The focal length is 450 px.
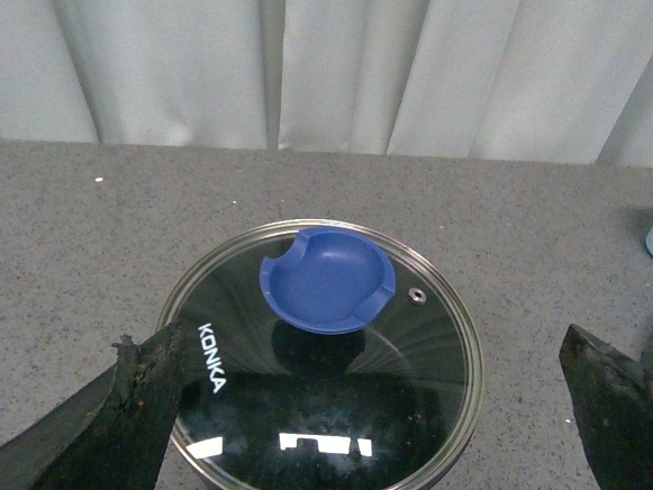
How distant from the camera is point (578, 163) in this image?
0.547 metres

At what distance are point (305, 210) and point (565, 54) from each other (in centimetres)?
30.4

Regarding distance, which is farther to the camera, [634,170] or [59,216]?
[634,170]

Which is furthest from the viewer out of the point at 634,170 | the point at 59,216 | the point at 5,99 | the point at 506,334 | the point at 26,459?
the point at 634,170

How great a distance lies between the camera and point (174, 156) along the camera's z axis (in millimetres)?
486

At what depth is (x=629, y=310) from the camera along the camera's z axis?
1.251ft

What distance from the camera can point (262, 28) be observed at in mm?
429

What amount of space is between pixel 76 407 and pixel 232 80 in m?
0.424

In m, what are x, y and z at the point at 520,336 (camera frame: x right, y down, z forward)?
(0.155, 0.073, 0.353)

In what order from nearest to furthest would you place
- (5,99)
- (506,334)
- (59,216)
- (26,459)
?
(26,459), (506,334), (59,216), (5,99)

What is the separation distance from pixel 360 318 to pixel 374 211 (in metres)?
0.274

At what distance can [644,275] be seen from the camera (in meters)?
0.414

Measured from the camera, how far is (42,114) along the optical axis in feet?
1.525

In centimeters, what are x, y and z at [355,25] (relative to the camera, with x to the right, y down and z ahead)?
(2.7, -20.2, 41.6)

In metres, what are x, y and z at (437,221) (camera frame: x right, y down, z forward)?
(0.110, -0.023, 0.444)

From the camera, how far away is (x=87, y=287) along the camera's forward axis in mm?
352

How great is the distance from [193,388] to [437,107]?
1.285 ft

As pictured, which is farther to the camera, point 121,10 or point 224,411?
point 121,10

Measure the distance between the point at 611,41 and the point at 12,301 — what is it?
0.580m

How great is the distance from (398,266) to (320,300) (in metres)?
0.088

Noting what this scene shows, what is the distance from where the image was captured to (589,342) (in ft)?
0.292

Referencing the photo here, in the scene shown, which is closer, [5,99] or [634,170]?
[5,99]

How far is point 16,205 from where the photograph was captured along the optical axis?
0.413m
